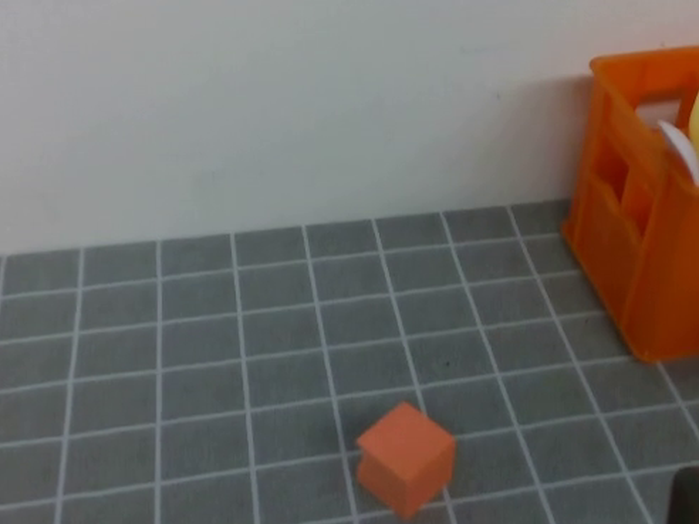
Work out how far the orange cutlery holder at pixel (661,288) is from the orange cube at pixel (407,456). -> Somewhere around 18 centimeters.
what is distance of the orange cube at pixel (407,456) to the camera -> Depth: 43 centimeters.
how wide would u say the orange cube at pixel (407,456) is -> Approximately 5 centimeters.
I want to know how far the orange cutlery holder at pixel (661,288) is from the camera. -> The depth is 49 centimeters.
